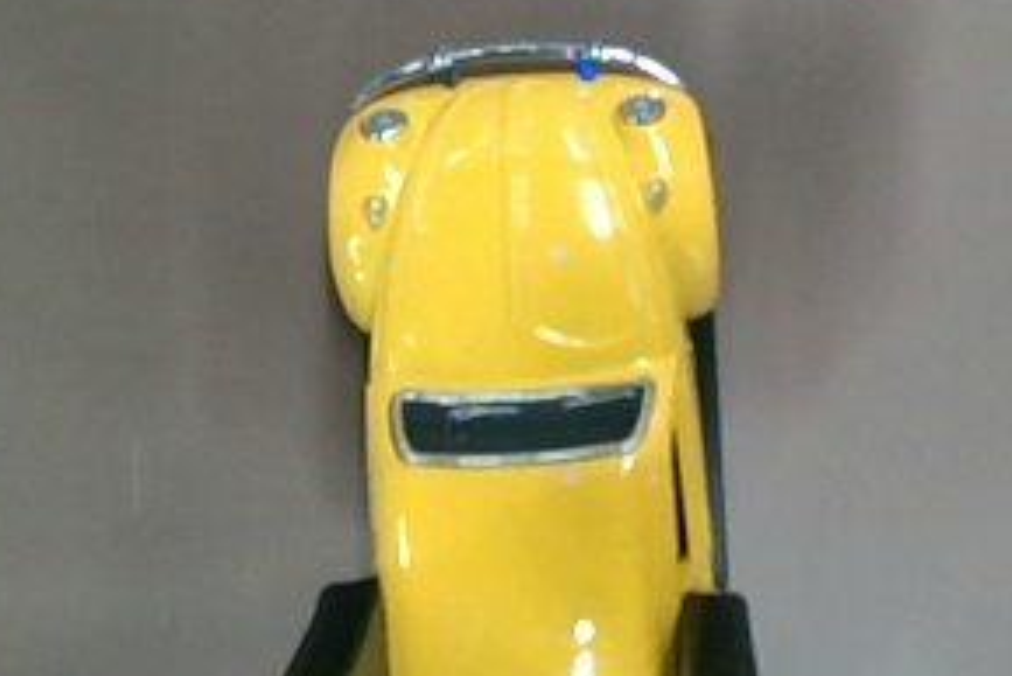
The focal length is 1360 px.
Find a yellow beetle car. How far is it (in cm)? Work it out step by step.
Position in the image: (527, 446)
Opposite edges: (370, 470), (717, 462)
Apparent span = √((717 - 370)² + (470 - 462)²) = 347 px
Real span ≈ 3.8 cm
Depth = focal length × real span / apparent span = 1360 × 3.8 / 347 = 14.9 cm
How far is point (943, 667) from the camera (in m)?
0.187
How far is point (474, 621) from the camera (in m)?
0.143
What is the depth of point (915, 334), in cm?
18.0
